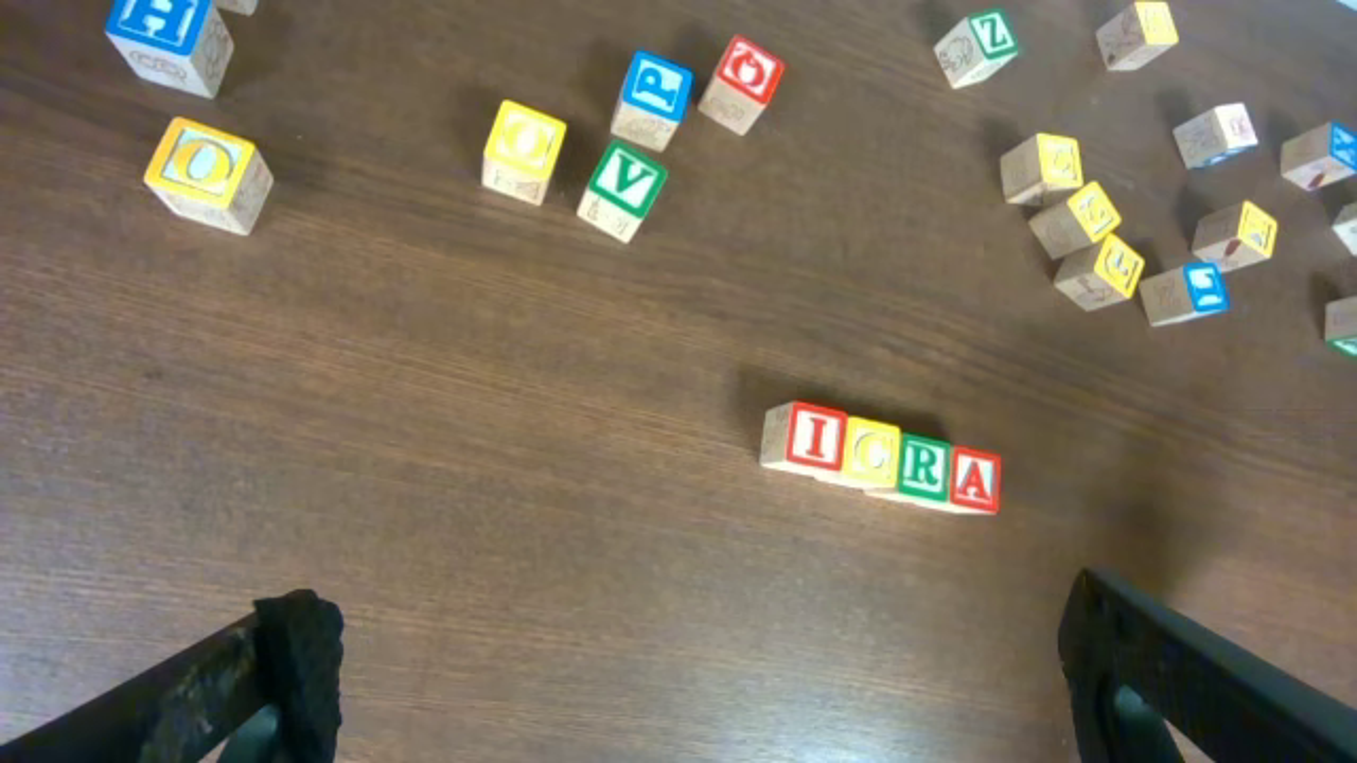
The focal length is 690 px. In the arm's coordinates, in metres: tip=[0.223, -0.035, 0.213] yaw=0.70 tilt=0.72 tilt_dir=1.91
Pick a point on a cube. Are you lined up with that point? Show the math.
Cube: pixel (166, 32)
Going straight down, the gripper lands at: (527, 557)
Error right in the picture: about -0.155 m
Error up in the picture: about 0.204 m
Picture right, in the arm's axes = (cos(yaw), sin(yaw)) = (cos(0.70), sin(0.70)) = (0.765, 0.644)
Picture up, in the arm's axes = (-sin(yaw), cos(yaw)) = (-0.644, 0.765)
Move = error right * picture right + error up * picture up = -0.155 * (0.765, 0.644) + 0.204 * (-0.644, 0.765) = (-0.250, 0.056) m
New position = tip + move = (0.223, -0.035) + (-0.250, 0.056) = (-0.027, 0.021) m
Distance to move = sqrt((-0.250)^2 + 0.056^2) = 0.256 m
Lined up (within 0.02 m)? 0.256 >= 0.02, so no
